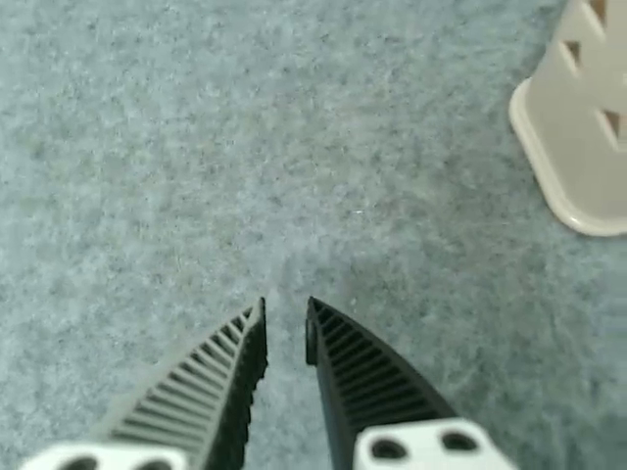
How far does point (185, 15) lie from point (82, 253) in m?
0.12

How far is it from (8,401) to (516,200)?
0.666 ft

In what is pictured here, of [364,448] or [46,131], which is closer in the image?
[364,448]

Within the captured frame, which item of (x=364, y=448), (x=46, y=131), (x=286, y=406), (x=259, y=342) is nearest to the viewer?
(x=364, y=448)

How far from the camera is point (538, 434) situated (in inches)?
5.47

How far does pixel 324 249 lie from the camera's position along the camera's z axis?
0.538 ft

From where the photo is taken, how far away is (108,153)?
0.19 meters

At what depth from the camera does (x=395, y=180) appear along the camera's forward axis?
16.8cm

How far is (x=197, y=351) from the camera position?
0.10 m

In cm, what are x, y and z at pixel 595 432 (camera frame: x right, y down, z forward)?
(8.8, 6.1, 13.7)

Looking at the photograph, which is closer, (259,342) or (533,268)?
(259,342)

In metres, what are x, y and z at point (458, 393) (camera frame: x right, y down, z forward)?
(0.047, 0.051, 0.145)

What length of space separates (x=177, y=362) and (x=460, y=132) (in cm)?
13.1

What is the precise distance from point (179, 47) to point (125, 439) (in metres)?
0.17

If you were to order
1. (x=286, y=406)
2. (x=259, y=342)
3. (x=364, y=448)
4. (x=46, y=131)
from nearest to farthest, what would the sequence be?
1. (x=364, y=448)
2. (x=259, y=342)
3. (x=286, y=406)
4. (x=46, y=131)

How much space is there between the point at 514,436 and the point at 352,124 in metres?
0.12

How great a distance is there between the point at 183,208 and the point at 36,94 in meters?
0.10

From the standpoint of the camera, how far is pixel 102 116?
0.642ft

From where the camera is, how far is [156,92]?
7.67 inches

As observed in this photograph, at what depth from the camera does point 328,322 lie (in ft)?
0.37

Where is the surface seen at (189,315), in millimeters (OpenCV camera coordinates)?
(-46, 29, 164)

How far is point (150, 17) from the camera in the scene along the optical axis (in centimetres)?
20.9
